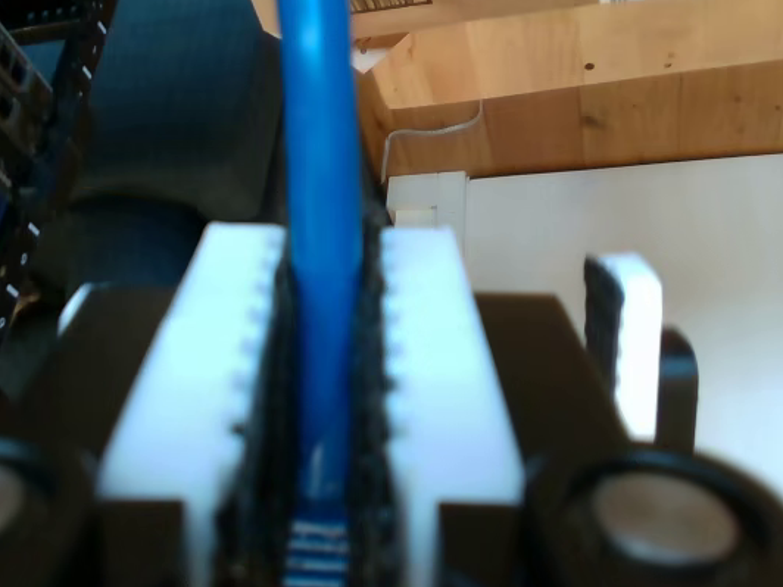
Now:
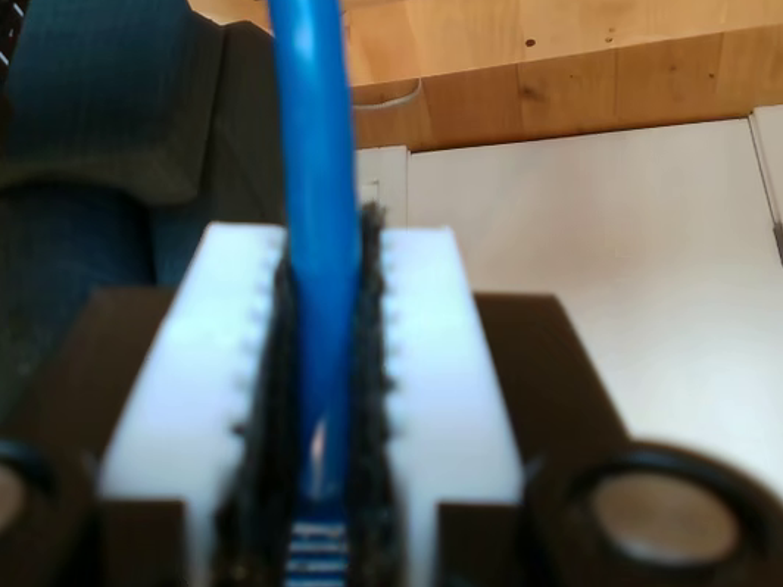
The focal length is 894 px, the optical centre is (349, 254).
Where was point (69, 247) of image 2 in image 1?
[136, 259]
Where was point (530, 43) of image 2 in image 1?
[589, 66]
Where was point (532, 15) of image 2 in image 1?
[591, 39]
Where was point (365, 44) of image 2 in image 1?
[426, 66]
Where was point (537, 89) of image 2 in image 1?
[599, 117]
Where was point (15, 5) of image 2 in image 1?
[99, 23]
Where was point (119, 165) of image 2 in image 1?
[186, 181]
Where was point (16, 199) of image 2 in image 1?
[88, 211]
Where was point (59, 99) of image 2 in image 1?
[131, 117]
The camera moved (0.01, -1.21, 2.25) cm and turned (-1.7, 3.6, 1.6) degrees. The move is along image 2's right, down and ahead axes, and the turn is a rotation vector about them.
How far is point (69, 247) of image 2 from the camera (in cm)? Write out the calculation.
Same point in image 1: (136, 259)
Lens distortion: small
Corrected for the turn = (136, 259) rotated by (1.7, -3.6, -1.6) degrees = (75, 239)
Parallax in y = 239 - 247 = -8 px, too small to triangulate
Depth by eye ≈ 114.7 cm
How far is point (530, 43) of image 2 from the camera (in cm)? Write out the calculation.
Same point in image 1: (589, 66)
Lens distortion: small
Corrected for the turn = (589, 66) rotated by (1.7, -3.6, -1.6) degrees = (525, 35)
Parallax in y = 35 - 43 = -8 px, too small to triangulate
Depth by eye ≈ 76.5 cm
